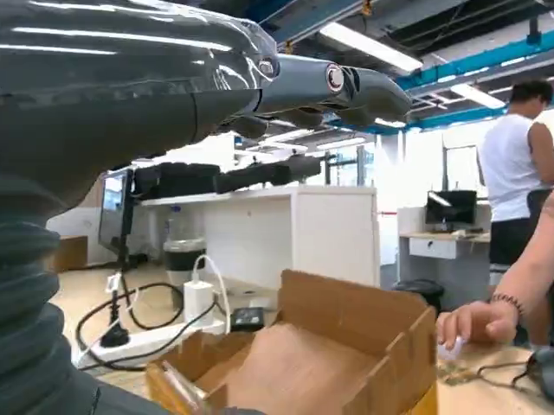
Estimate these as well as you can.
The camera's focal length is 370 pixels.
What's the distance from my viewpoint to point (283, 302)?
17.1 in

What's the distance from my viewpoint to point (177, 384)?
12.2 in

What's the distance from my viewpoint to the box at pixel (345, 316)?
13.8 in

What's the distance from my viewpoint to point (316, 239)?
24.9 in

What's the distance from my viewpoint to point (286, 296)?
16.8 in

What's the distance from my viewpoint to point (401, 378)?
10.0 in

